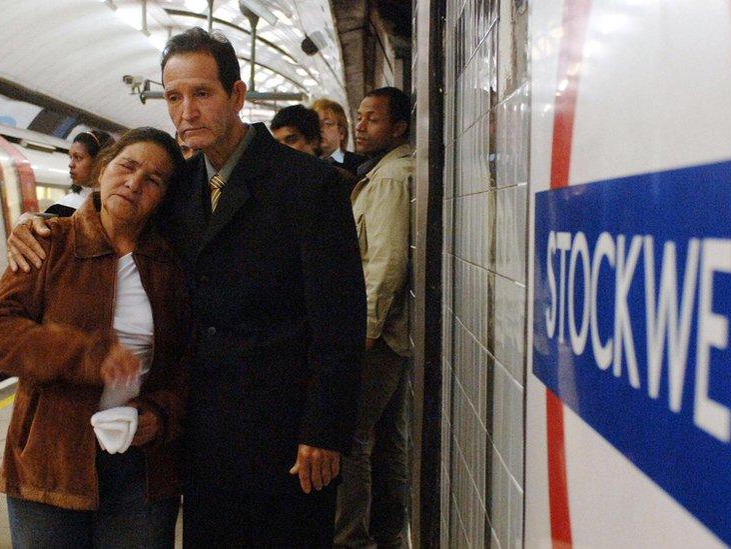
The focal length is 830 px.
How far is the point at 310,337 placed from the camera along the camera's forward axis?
6.92 feet

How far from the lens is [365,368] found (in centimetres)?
332

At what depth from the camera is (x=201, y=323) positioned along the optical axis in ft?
6.87

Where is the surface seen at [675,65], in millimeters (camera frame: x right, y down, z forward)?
(249, -167, 659)

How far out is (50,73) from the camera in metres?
15.9

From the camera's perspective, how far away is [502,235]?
60.5 inches

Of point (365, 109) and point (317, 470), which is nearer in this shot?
point (317, 470)

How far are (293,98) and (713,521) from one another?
10.1 meters

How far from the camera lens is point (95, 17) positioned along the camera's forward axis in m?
14.2

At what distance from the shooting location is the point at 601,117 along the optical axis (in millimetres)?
852

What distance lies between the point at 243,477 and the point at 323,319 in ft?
1.49

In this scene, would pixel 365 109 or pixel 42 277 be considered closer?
pixel 42 277

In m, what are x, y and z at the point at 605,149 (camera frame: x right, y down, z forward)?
(0.24, -0.13, 0.84)

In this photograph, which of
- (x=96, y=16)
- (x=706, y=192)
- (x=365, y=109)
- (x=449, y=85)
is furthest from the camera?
(x=96, y=16)

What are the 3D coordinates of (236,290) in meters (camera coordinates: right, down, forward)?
(-0.31, 0.04, 2.02)

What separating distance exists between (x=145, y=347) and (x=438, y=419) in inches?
42.5

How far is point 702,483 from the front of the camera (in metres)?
0.60

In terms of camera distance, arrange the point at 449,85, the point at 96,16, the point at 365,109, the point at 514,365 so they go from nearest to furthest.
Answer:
the point at 514,365 → the point at 449,85 → the point at 365,109 → the point at 96,16

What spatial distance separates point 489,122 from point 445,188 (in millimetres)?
882

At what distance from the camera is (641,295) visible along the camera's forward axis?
72 cm

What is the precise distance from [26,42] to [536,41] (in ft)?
46.8

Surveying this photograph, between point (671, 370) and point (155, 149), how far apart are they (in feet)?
5.47

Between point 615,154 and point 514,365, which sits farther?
point 514,365
